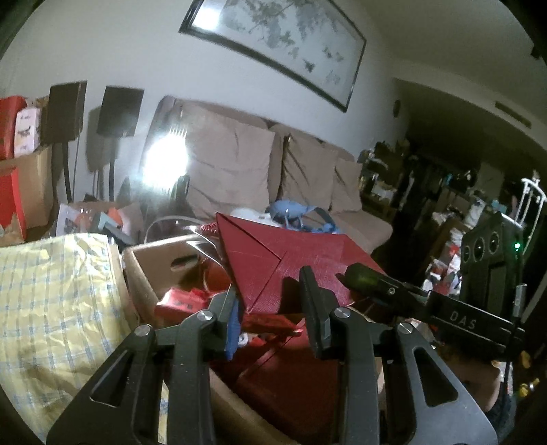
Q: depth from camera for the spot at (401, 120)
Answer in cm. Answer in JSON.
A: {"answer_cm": 301.3}
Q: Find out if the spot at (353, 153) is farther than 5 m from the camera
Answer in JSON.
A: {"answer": false}
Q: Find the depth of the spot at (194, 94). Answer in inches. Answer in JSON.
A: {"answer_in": 37.5}
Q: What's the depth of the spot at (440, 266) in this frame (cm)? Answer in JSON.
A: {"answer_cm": 107.8}
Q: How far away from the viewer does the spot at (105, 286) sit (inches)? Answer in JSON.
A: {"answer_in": 8.7}
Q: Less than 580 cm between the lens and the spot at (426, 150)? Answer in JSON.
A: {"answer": true}
